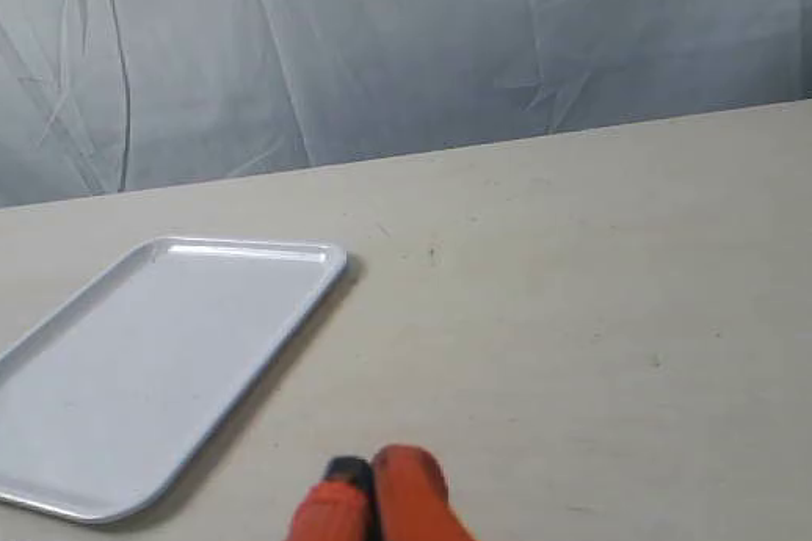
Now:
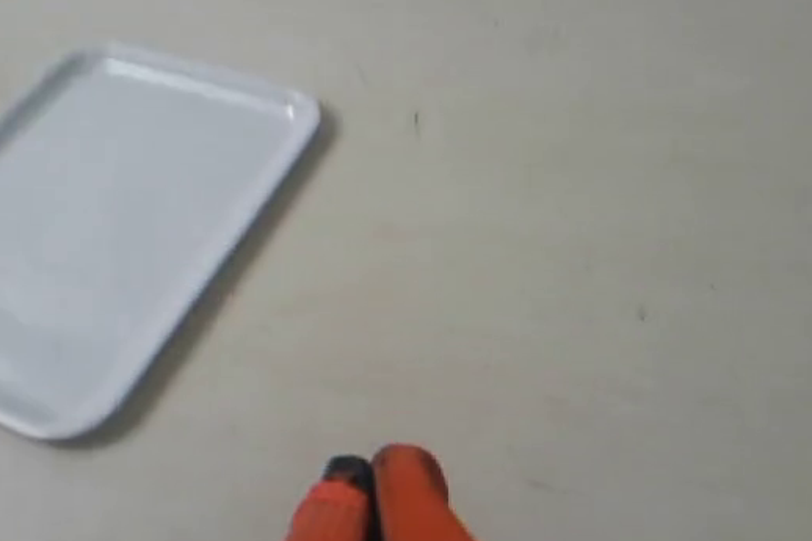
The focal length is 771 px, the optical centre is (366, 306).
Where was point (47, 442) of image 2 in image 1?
[101, 527]
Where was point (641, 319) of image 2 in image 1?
[656, 365]
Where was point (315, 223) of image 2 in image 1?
[347, 333]
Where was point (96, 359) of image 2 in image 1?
[149, 457]
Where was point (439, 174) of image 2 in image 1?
[456, 285]
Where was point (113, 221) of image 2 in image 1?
[170, 354]
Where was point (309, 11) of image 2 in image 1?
[338, 196]
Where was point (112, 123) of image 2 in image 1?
[172, 288]
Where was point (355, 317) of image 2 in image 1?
[385, 397]
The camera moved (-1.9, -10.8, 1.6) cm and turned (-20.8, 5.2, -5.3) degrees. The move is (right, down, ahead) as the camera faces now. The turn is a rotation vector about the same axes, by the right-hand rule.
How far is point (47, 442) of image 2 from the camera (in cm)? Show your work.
In image 1: (101, 527)
Lens distortion: small
Without the rotation = (101, 527) rotated by (20.8, -5.2, 5.3) degrees = (22, 215)
Parallax in y = 215 - 442 = -227 px
Pixels from centre = 215 - 306 = -91 px
Depth = (focal length × move down - pixels from centre × move ahead) / parallax = (771 × (-10.8) - (-91) × 1.6) / (-227) = (-8326.8 - (-145.6)) / (-227) = -8181.2 / (-227) = 36.0 cm
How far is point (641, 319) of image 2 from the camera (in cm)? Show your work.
In image 1: (656, 365)
Lens distortion: small
Without the rotation = (656, 365) rotated by (20.8, -5.2, 5.3) degrees = (592, 106)
Parallax in y = 106 - 319 = -213 px
Pixels from centre = 106 - 306 = -200 px
Depth = (focal length × move down - pixels from centre × move ahead) / parallax = (771 × (-10.8) - (-200) × 1.6) / (-213) = (-8326.8 - (-320)) / (-213) = -8006.8 / (-213) = 37.6 cm
